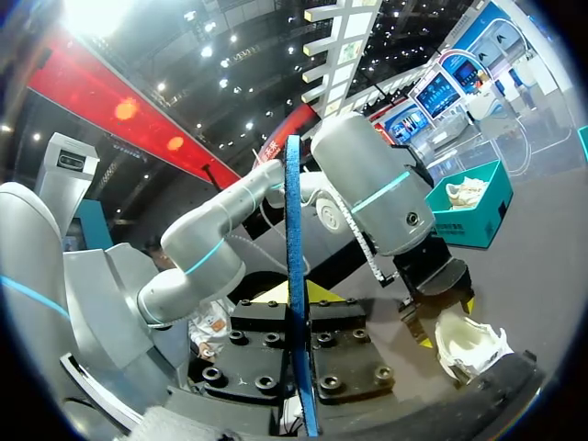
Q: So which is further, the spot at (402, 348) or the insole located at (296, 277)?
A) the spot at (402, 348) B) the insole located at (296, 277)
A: A) the spot at (402, 348)
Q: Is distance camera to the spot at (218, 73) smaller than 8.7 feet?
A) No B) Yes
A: A) No
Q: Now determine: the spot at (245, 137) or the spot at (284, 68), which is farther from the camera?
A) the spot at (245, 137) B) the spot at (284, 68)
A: A) the spot at (245, 137)
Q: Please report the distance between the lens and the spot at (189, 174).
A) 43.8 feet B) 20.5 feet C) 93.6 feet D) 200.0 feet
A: B) 20.5 feet
